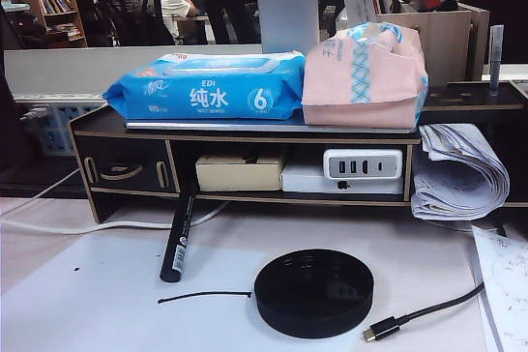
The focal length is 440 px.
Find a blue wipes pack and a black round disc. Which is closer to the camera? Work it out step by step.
Blue wipes pack: at (179, 85), depth ≈ 43.4 cm
Black round disc: at (314, 293), depth ≈ 37.2 cm
Depths: 37.2 < 43.4
Answer: black round disc
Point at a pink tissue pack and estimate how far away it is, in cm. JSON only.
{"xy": [366, 77], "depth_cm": 40.2}
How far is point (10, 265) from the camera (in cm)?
43.9
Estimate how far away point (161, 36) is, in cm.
337.9
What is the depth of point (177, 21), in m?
3.39
